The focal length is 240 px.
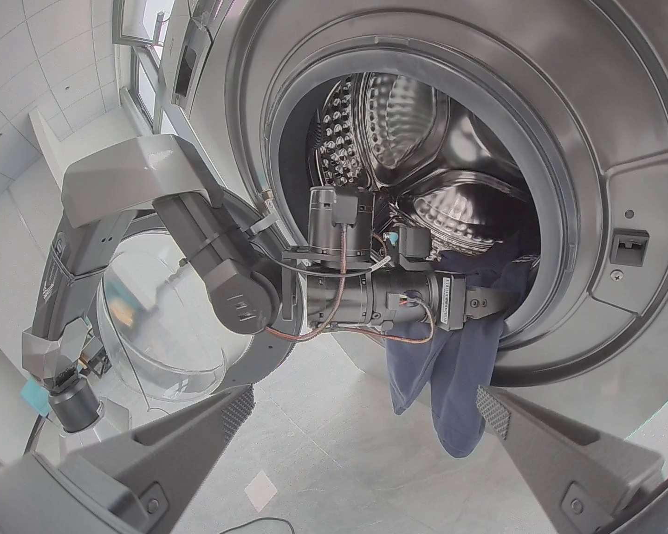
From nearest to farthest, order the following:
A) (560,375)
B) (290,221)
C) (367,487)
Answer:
(560,375) < (290,221) < (367,487)

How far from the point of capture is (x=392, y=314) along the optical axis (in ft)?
0.680

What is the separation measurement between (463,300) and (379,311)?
0.077m

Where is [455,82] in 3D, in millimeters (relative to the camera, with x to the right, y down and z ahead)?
(61, -96, 96)

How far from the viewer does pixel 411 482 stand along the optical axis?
36.8cm

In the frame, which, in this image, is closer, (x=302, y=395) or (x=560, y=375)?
(x=560, y=375)

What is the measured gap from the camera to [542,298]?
137mm

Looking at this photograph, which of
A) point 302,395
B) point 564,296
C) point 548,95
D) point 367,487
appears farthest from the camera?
point 302,395

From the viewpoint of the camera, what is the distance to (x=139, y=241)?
31.7 cm

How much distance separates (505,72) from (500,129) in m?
0.030

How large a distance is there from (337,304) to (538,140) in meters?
0.173

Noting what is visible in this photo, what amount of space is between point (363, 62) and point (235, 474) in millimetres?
894

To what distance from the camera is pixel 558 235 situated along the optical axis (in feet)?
0.347

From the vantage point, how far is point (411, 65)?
0.104 metres

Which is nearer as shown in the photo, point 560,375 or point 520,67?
point 520,67

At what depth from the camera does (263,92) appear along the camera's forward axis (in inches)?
7.84

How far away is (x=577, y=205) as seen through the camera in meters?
0.090

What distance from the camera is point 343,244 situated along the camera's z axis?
0.183m

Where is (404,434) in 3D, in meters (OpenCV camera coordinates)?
(0.151, 0.379, 0.459)

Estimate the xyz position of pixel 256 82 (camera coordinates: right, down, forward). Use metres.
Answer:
(-0.079, -0.177, 0.195)

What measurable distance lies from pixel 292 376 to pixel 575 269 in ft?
2.671

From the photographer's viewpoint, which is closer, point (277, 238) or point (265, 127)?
point (265, 127)

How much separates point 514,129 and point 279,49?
18.3cm
